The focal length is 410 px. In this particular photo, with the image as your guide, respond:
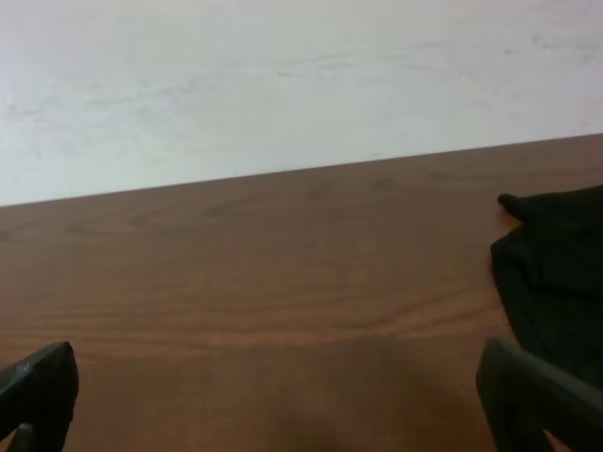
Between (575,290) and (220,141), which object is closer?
(575,290)

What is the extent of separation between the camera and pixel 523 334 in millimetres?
302

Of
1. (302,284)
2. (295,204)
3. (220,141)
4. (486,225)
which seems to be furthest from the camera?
(220,141)

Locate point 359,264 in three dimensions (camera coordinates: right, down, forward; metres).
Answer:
(0.056, 0.037, 0.403)

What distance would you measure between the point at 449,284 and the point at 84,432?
30.8cm

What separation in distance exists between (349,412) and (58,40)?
562 millimetres

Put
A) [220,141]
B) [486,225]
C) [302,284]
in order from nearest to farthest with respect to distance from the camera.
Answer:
[302,284]
[486,225]
[220,141]

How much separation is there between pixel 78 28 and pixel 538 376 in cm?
61.1

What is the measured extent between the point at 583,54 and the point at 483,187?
226 mm

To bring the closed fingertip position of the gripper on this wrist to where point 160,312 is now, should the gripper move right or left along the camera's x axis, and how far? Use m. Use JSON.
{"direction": "left", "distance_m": 0.126}

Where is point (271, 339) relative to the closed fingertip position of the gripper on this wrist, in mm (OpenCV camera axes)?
(-18, 58, 236)

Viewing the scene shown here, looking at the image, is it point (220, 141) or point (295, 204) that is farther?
point (220, 141)

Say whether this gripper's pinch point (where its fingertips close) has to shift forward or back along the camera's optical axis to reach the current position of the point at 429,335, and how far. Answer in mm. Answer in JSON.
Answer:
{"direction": "forward", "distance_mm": 223}

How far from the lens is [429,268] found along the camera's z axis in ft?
1.26

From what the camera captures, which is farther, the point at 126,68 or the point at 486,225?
the point at 126,68

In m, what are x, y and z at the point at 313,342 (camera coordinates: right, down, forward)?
(0.009, 0.092, 0.324)

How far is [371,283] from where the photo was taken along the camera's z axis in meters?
0.38

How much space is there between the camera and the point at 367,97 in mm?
559

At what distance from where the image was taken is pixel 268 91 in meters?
0.55

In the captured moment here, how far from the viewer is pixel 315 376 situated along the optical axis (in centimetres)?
29.6

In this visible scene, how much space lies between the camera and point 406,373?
290mm

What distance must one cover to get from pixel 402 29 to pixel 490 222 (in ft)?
0.87

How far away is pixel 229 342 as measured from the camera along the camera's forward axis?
13.13 inches

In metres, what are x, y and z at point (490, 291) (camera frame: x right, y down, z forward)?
(0.157, 0.055, 0.350)

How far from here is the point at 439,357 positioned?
0.30 metres

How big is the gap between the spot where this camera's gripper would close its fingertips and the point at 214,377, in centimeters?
23.1

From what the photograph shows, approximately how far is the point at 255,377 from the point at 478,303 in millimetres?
188
